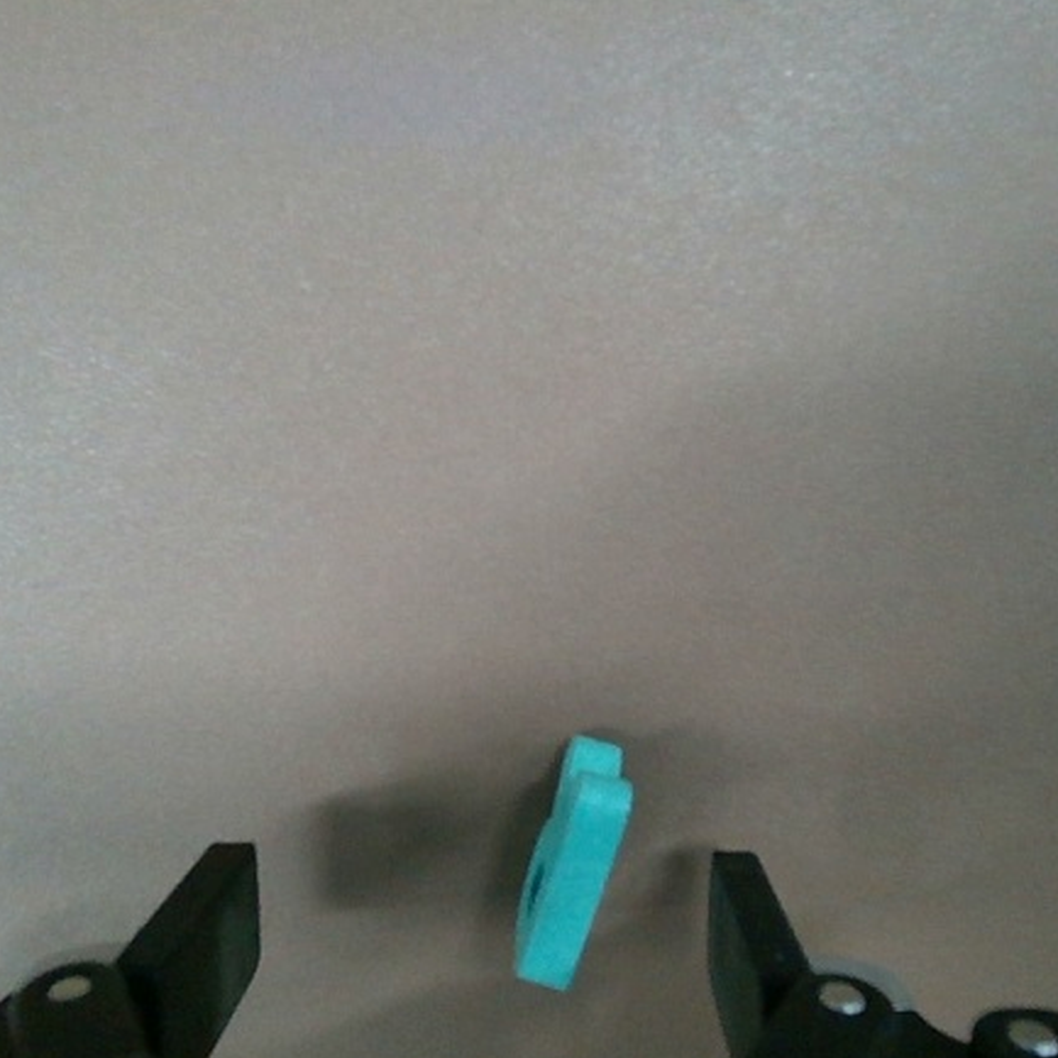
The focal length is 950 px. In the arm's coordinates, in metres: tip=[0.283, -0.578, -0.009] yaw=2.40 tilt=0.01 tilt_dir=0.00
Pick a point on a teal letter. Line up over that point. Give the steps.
Teal letter: at (575, 863)
Where the gripper would land: (483, 911)
Gap right in the image ≈ 0.016 m
Gap up in the image ≈ 0.020 m
Image right, in the arm's axes = (cos(yaw), sin(yaw)) = (cos(2.40), sin(2.40)) = (-0.737, 0.675)
Image up, in the arm's axes = (-sin(yaw), cos(yaw)) = (-0.675, -0.737)
Move = gap right × image right + gap up × image up = 0.016 × (-0.737, 0.675) + 0.020 × (-0.675, -0.737) = (-0.025, -0.004) m
Target = tip + move = (0.283, -0.578) + (-0.025, -0.004) = (0.258, -0.582) m
Length of the move = √((-0.025)² + (-0.004)²) = 0.025 m
Lined up already (within 0.02 m)? 0.025 ≥ 0.02, so no
